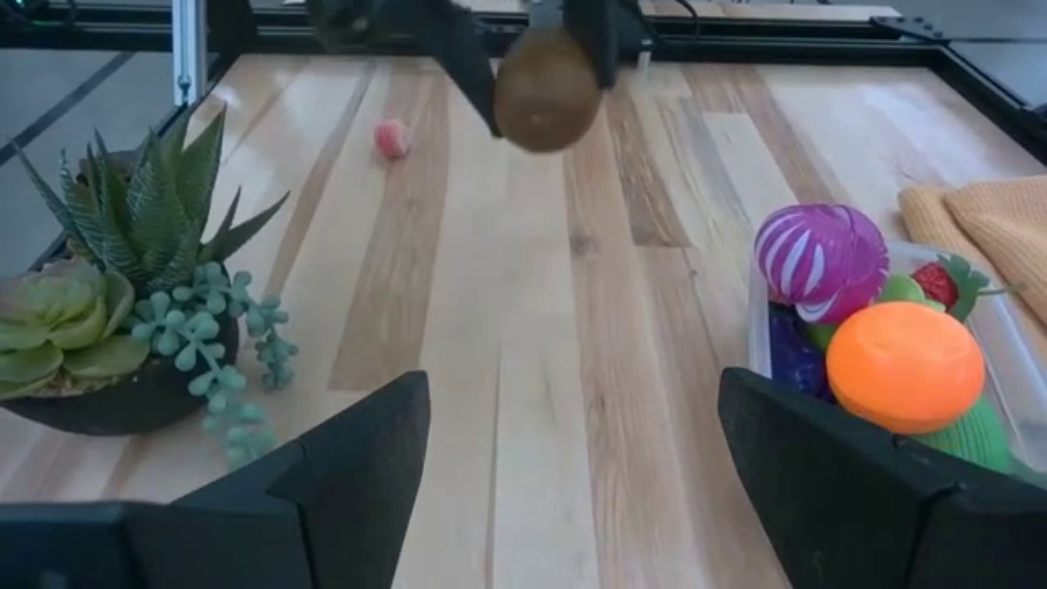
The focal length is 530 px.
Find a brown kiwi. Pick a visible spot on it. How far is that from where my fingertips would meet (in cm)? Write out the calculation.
Where the fingertips would meet: pixel (577, 388), depth ≈ 10.9 cm
Brown kiwi: pixel (547, 89), depth ≈ 22.5 cm
Ahead = object depth − fingertip depth = 22.5 − 10.9 = 11.6 cm
Right of the fingertips ≈ -0.2 cm
Down from the fingertips ≈ -10.7 cm
Straight-line distance = √(ahead² + right² + down²) = √(11.6² + (-0.2)² + (-10.7)²) = 15.8 cm
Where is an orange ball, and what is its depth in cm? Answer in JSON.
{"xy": [903, 357], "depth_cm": 19.6}
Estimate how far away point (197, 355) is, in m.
0.225
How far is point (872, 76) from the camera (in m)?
0.548
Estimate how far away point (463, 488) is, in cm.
24.2
